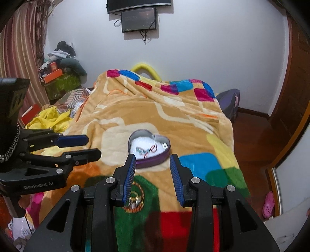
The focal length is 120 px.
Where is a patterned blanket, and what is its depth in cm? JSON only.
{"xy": [174, 116], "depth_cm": 38.3}
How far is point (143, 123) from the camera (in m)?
0.355
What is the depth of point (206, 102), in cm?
59.1
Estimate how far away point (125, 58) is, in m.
1.278
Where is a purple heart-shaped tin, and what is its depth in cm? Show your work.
Pixel: (164, 156)
Edges: (128, 151), (170, 143)
Size in pixels = sqrt((170 - 128)**2 + (151 - 143)**2) = 43 px
Real size ~ 9.6 cm
Distance = focal length * real size / size in pixels = 120 * 9.6 / 43 = 26.8 cm
